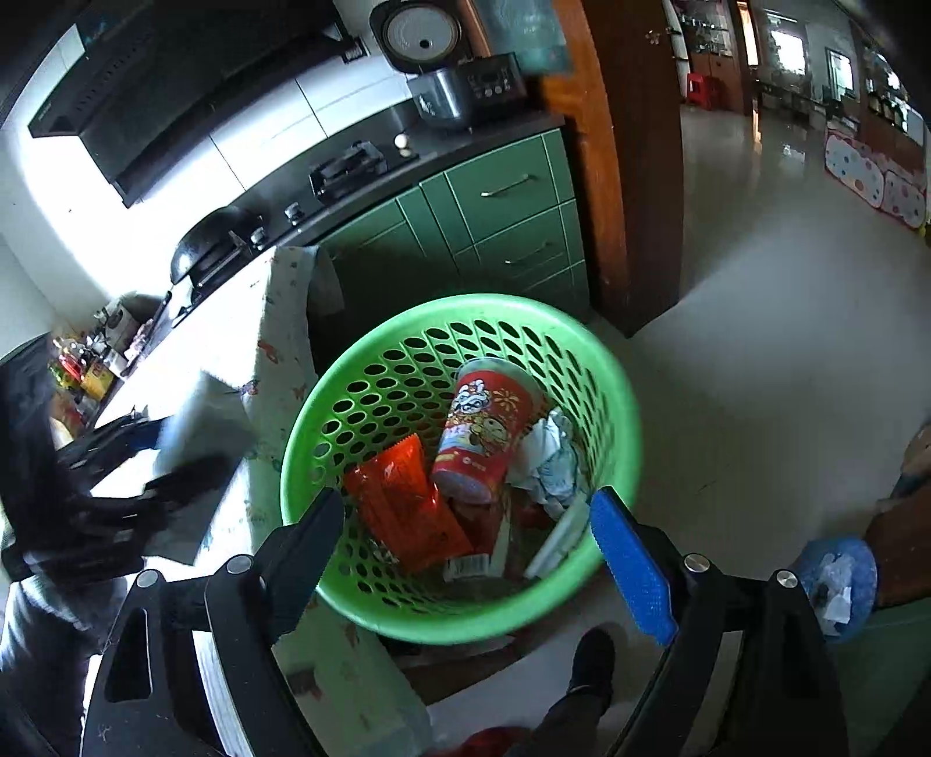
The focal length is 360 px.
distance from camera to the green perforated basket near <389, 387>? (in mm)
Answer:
349 mm
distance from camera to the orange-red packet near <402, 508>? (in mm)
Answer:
285 mm
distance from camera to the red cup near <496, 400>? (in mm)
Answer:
310 mm
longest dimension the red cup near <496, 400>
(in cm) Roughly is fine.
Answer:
13 cm
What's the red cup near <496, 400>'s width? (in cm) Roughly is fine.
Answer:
6 cm
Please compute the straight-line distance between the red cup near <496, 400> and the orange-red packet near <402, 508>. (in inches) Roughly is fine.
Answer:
5 in
